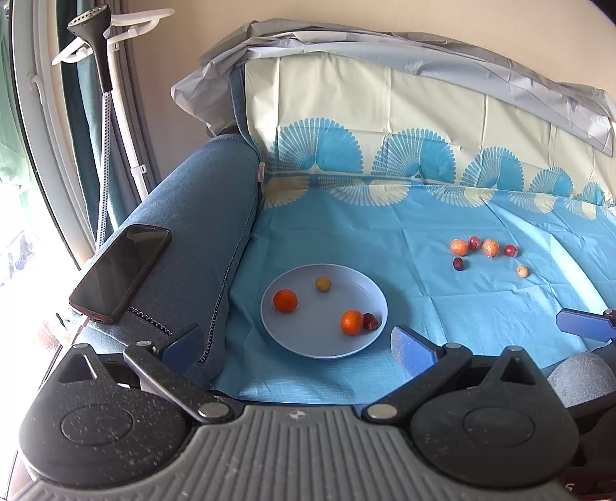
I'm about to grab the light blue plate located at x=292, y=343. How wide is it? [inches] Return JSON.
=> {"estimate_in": 7.8}
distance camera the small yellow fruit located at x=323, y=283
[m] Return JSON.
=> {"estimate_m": 0.487}
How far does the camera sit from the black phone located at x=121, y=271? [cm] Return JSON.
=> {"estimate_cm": 29.5}
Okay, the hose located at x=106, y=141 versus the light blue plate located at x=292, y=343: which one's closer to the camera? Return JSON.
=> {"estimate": "light blue plate"}
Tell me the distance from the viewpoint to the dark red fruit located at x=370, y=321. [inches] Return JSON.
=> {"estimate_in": 16.2}
